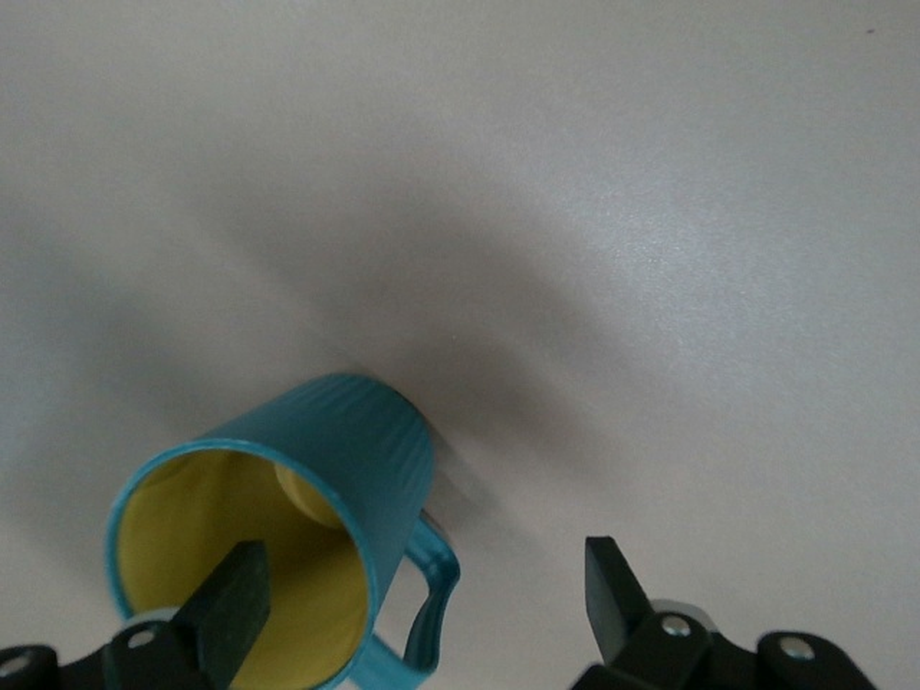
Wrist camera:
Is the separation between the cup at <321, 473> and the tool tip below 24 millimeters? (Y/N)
N
